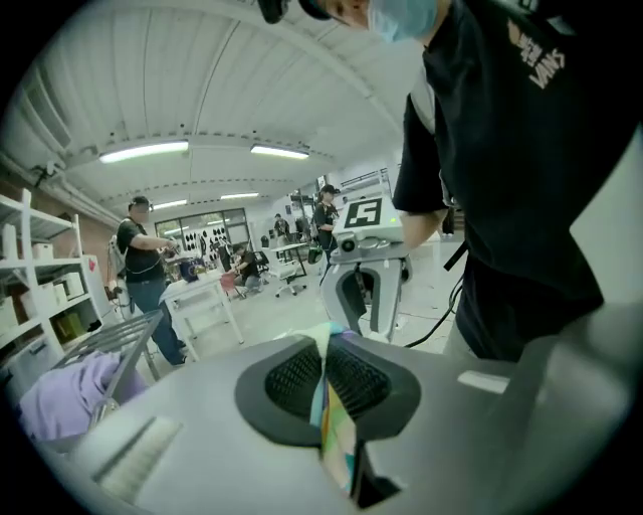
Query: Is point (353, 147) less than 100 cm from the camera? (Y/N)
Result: N
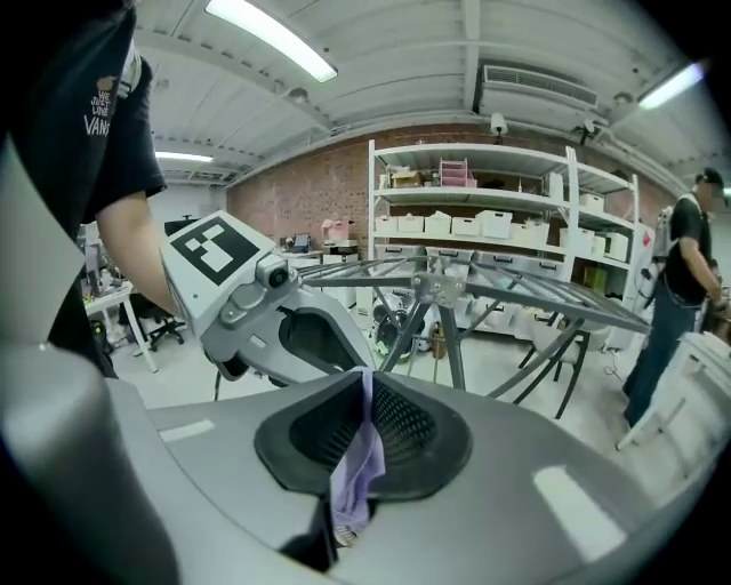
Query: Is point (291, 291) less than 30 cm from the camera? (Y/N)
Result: Y
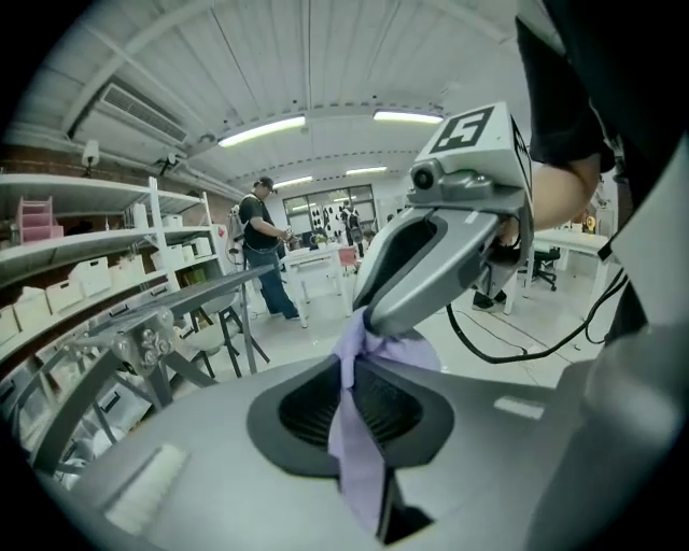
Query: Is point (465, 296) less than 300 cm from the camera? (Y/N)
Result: Y
